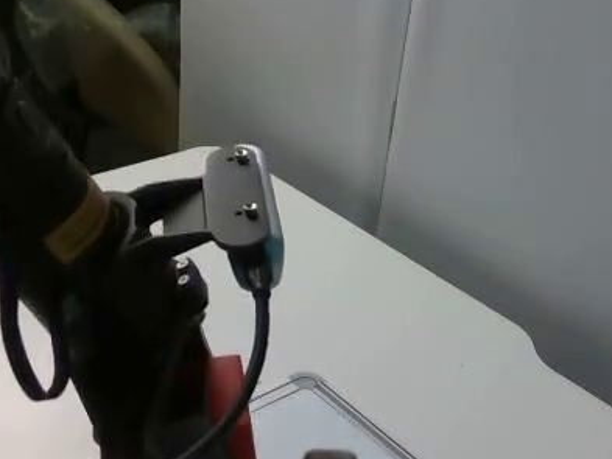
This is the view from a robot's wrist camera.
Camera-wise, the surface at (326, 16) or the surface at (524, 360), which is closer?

That would be the surface at (524, 360).

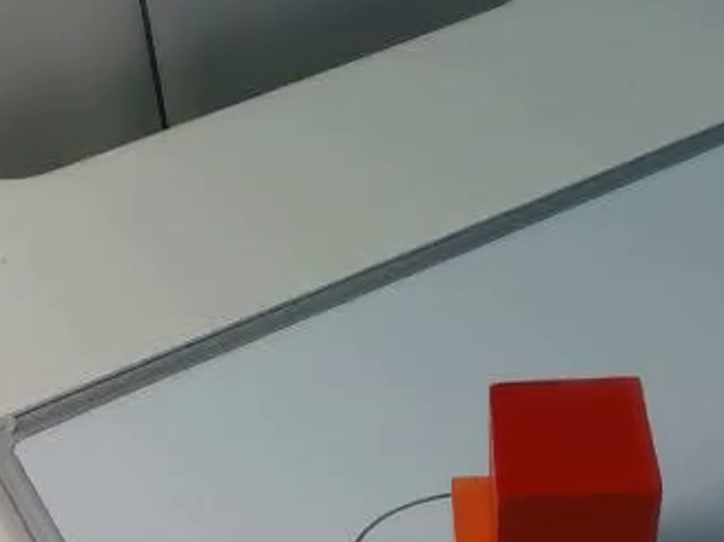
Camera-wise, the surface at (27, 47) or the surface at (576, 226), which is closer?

That would be the surface at (576, 226).

